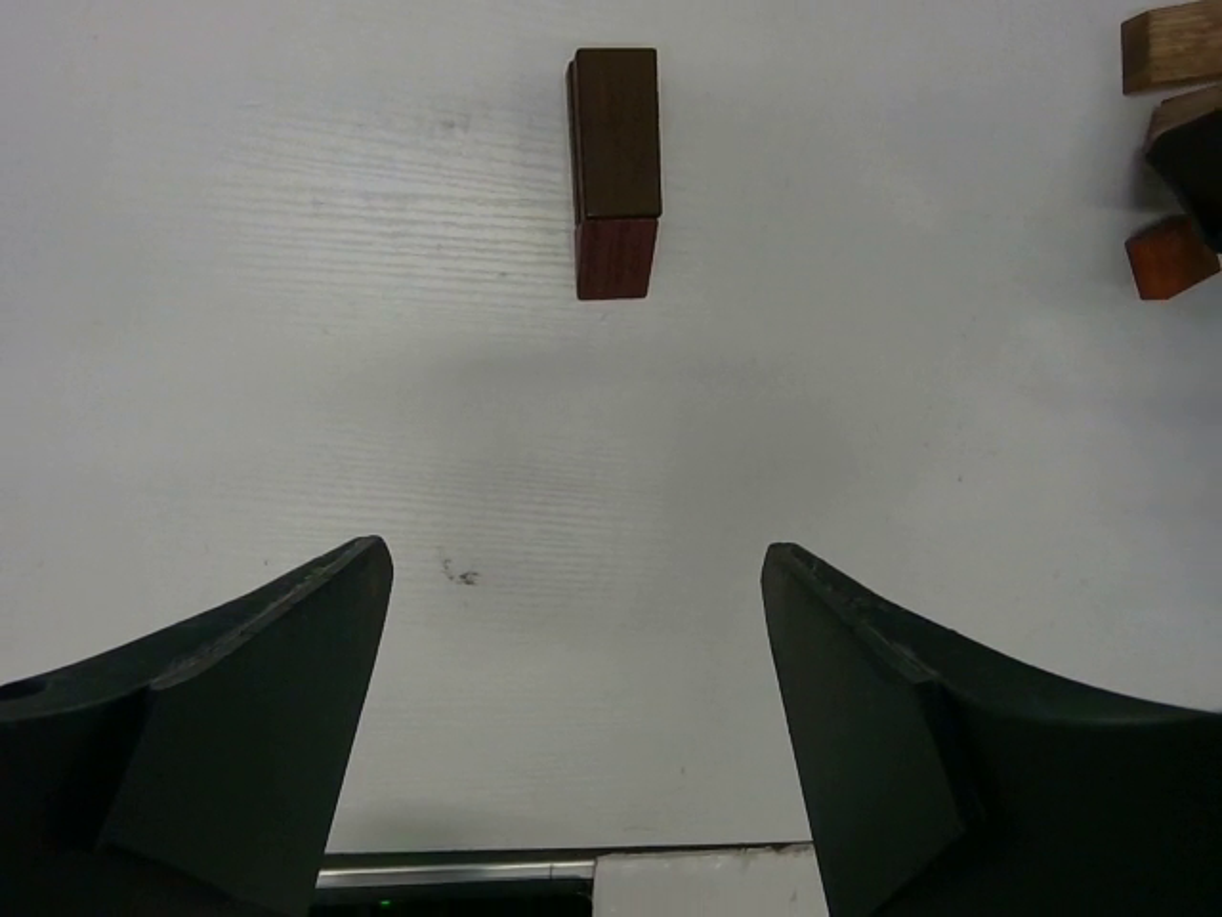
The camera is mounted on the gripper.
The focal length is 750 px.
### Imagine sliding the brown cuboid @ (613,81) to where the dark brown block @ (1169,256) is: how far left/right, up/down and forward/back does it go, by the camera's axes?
right 25.0 cm, down 4.5 cm, forward 6.1 cm

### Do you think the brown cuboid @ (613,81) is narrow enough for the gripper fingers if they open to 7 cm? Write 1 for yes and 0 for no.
1

